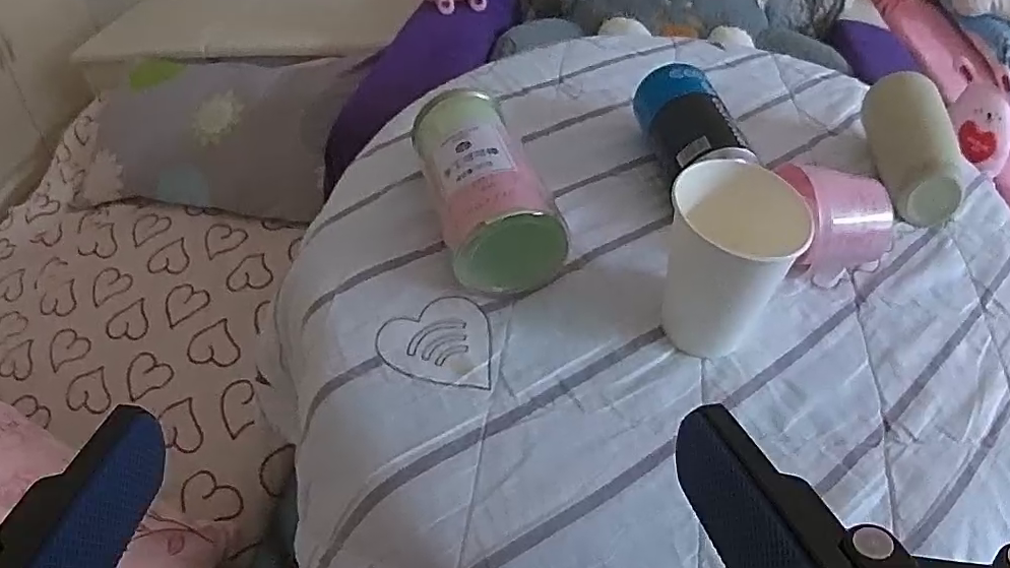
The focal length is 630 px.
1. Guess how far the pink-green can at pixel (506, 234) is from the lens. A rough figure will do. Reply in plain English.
About 33 centimeters.
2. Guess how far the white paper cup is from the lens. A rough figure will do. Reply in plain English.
About 26 centimeters.
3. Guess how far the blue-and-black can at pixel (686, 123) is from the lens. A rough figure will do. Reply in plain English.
About 37 centimeters.
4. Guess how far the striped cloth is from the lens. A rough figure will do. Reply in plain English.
About 25 centimeters.
